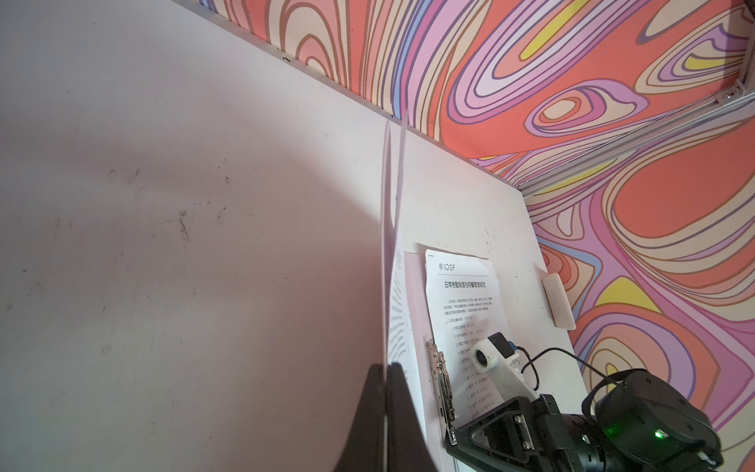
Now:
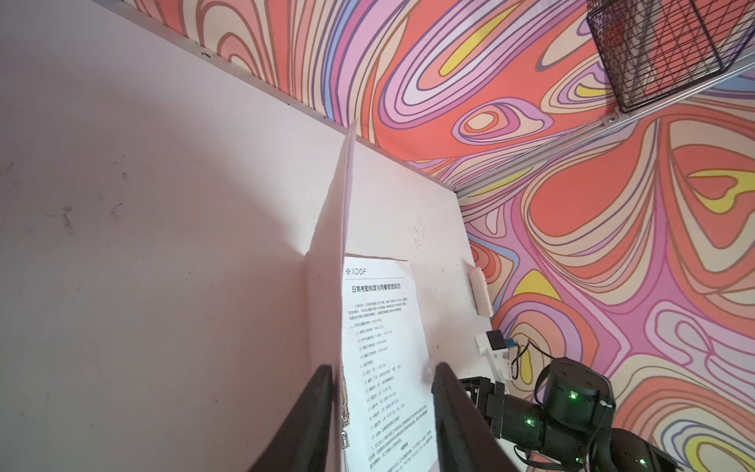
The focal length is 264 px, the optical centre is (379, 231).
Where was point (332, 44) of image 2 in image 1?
[408, 36]
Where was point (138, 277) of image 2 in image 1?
[242, 282]
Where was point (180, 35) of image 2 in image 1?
[264, 42]
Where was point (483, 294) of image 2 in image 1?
[562, 302]
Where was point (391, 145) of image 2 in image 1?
[456, 142]
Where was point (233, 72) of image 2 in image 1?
[312, 74]
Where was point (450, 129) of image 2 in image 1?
[523, 120]
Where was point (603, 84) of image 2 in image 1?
[723, 51]
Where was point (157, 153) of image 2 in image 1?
[253, 156]
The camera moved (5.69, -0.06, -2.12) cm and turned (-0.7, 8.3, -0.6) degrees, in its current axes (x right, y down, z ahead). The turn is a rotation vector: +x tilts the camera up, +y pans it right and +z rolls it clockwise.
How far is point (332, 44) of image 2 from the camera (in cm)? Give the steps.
In image 1: (408, 36)
Lens distortion: small, but non-square pixels can throw off triangulation
Depth ≈ 37.8 cm
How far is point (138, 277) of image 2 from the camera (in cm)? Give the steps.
In image 1: (242, 282)
Lens distortion: small
Without the rotation = (242, 282) rotated by (0.7, -8.3, 0.6) degrees = (189, 281)
Parallax in x = 189 - 138 = 51 px
Pixels from centre = 189 - 379 = -190 px
Depth = (focal length · move right - pixels from centre · move ahead) / parallax = (264 · 5.69 - (-190) · (-2.12)) / 51 = (1502.16 - 402.8) / 51 = 1099.36 / 51 = 21.6 cm
